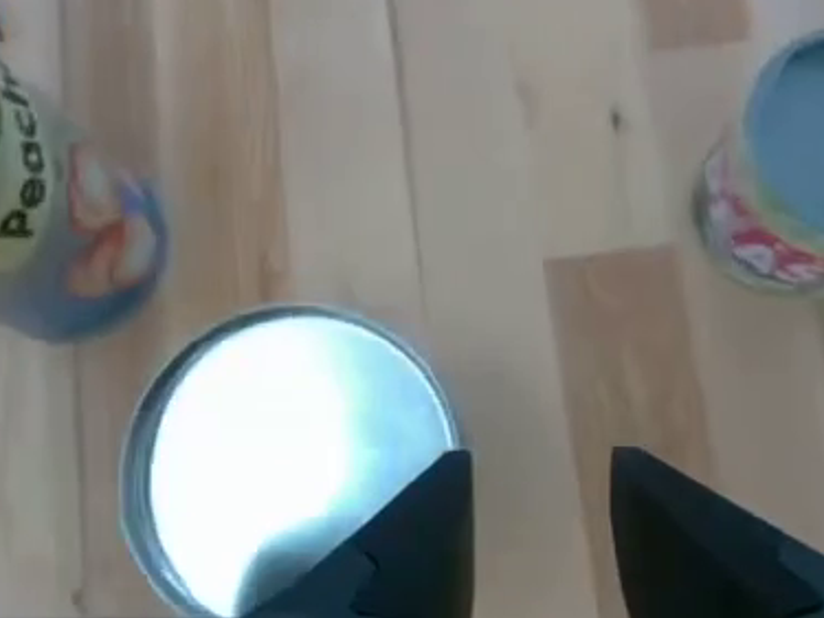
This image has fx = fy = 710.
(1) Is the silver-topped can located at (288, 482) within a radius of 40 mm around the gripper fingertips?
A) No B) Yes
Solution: A)
